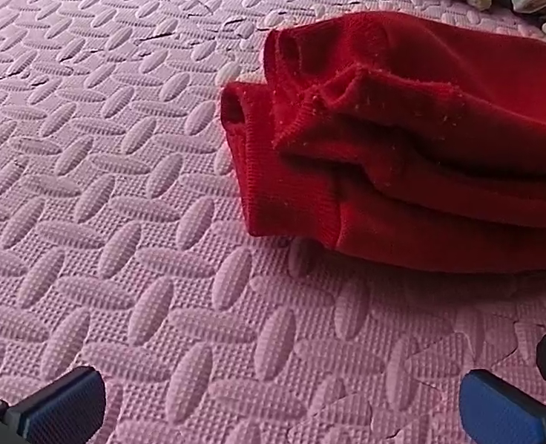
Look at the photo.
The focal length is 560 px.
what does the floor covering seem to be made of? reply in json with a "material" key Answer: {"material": "foam"}
what is distance of the pink foam mat seen at x=21, y=162 to the camera Answer: 27.4 cm.
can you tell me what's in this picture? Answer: a folded red piece of clothing with ribbed cuffs is lying on a pink textured foam mat, with the blue tips of a gripper showing at the bottom corners.
Estimate how far from the lens the red garment seen at x=458, y=139 is. Answer: 20.5 cm.
Now find how far the pink foam mat seen at x=21, y=162 is from pixel x=451, y=2. Answer: 41.9 cm.
